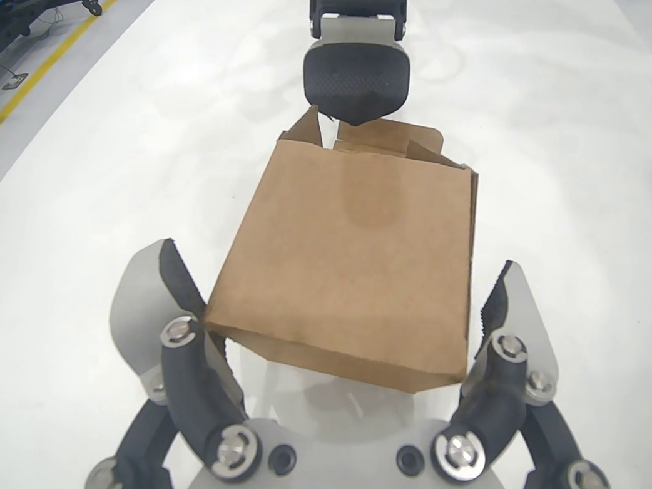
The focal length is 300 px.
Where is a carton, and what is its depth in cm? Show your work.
Position in the image: (362, 215)
Opposite edges: (242, 219), (470, 272)
Size in the image = sqrt((470 - 242)^2 + (272 - 219)^2) = 234 px
Real size ≈ 7.5 cm
Distance = focal length * real size / size in the image = 300 * 7.5 / 234 = 9.6 cm
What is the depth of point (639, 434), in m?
0.14
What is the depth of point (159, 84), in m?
0.28
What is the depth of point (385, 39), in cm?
15.5
